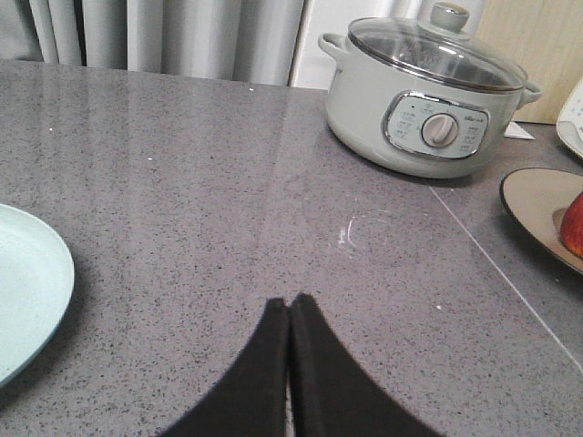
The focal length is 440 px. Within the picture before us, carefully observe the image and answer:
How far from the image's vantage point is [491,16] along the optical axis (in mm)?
752

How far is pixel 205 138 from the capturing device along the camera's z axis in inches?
22.45

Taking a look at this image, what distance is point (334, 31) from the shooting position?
2.403 feet

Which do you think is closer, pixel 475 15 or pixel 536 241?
pixel 536 241

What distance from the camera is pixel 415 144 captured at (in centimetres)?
54.6

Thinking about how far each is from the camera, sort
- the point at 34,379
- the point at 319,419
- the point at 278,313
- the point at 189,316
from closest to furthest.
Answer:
the point at 319,419 → the point at 278,313 → the point at 34,379 → the point at 189,316

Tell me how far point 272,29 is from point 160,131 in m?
0.281

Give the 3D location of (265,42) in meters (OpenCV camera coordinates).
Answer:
(-0.048, -0.272, 0.732)

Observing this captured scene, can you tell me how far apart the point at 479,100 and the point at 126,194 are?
0.406m

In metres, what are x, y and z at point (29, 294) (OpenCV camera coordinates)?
(-0.191, 0.062, 0.324)

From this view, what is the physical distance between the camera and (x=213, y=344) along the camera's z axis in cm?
33.0

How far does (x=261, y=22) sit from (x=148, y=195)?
400mm

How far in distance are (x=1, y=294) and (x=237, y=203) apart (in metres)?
0.224

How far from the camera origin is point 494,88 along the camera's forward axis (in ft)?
1.715

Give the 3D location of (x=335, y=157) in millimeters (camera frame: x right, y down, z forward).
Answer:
(55, -68, 599)

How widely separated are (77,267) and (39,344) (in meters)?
0.086

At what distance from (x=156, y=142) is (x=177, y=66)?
0.262m

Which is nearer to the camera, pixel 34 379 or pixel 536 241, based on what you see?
pixel 34 379

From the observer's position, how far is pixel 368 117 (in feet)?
1.838

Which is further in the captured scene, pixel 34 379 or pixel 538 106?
pixel 538 106

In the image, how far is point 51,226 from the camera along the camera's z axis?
389mm

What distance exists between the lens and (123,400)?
28.4 cm

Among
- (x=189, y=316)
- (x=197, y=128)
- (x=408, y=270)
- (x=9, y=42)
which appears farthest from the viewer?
(x=9, y=42)
